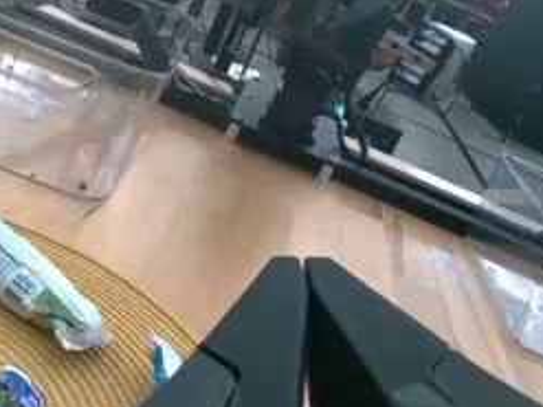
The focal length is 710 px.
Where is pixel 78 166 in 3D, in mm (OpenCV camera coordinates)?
(-136, -26, 491)

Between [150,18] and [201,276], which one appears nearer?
[201,276]

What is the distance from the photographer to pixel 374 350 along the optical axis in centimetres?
7.6

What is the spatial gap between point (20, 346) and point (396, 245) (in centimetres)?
41.5

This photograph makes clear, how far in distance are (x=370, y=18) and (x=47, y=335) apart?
1.152ft

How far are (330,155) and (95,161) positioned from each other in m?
0.332

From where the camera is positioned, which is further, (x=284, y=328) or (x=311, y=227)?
(x=311, y=227)

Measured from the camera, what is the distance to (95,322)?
34.6 centimetres

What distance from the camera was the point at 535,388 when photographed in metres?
0.541

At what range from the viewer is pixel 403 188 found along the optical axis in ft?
2.589

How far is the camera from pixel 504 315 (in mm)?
637

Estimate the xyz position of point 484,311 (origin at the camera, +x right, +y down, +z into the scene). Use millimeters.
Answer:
(185, 93, 630)

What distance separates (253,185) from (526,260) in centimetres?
28.6

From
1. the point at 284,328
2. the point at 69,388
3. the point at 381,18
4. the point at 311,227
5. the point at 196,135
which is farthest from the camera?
the point at 196,135

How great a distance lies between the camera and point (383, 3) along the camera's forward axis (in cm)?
56.6

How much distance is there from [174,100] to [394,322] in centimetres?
70.4

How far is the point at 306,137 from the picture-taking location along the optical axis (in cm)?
76.6

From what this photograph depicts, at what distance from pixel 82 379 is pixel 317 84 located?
47.8cm

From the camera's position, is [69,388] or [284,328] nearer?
[284,328]

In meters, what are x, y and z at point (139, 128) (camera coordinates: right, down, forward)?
(-0.092, -0.052, 0.490)

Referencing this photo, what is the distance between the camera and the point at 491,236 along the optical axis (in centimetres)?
76.9

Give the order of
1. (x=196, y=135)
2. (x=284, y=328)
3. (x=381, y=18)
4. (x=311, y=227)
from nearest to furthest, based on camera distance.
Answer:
(x=284, y=328), (x=381, y=18), (x=311, y=227), (x=196, y=135)

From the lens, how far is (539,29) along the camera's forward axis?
475.3cm
